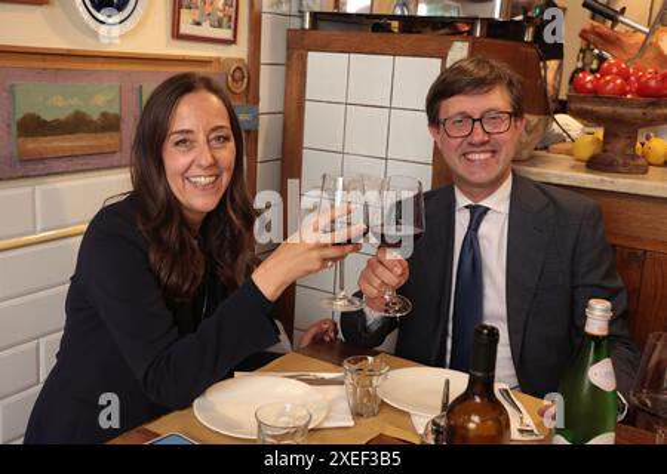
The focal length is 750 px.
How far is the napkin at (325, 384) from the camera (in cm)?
118.8
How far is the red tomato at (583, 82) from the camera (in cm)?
228.9
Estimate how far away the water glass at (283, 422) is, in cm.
101.0
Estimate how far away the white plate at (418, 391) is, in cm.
128.4
